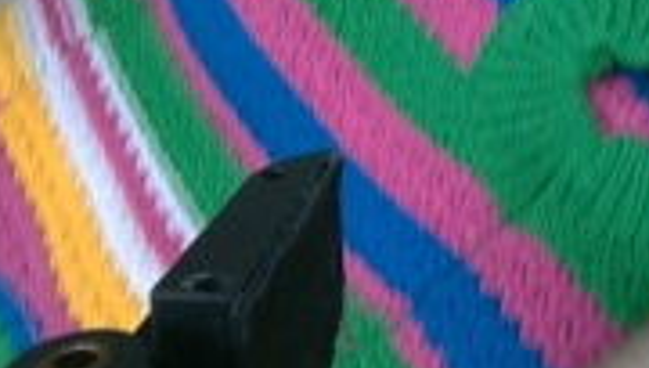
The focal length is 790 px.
### I want to know how far the sweater seen at (319,23) is from the camera. (in cm) No need to be exact.
18

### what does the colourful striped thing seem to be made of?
knitted yarn

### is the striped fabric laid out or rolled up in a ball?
laid out

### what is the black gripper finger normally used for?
gripping and picking things up

